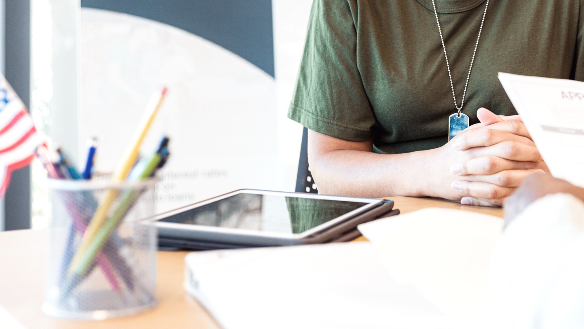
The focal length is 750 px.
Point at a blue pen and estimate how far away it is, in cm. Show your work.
Location: (90, 159)
Edges: (86, 178), (95, 138)
Span in the image = sqrt((95 - 86)**2 + (178 - 138)**2) = 41 px
Actual span ~ 3.2 cm
Distance from the camera = focal length * actual span / span in the image = 750 * 3.2 / 41 = 58.5 cm
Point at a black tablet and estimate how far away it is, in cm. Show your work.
Location: (268, 219)
Edges: (157, 228), (398, 211)
Span in the image = sqrt((398 - 157)**2 + (228 - 211)**2) = 242 px
Actual span ~ 24.7 cm
Distance from the camera = focal length * actual span / span in the image = 750 * 24.7 / 242 = 76.5 cm
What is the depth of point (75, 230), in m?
0.57
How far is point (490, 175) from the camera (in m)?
1.03
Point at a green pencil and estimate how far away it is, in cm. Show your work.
Location: (119, 213)
Edges: (76, 274), (167, 139)
Span in the image = sqrt((167 - 76)**2 + (274 - 139)**2) = 163 px
Actual span ~ 12.2 cm
Distance from the camera = focal length * actual span / span in the image = 750 * 12.2 / 163 = 56.1 cm
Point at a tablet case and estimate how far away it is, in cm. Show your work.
Location: (254, 241)
Edges: (158, 246), (398, 212)
Span in the image = sqrt((398 - 158)**2 + (246 - 212)**2) = 242 px
Actual span ~ 23.2 cm
Distance from the camera = focal length * actual span / span in the image = 750 * 23.2 / 242 = 71.9 cm
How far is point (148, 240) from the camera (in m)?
0.59
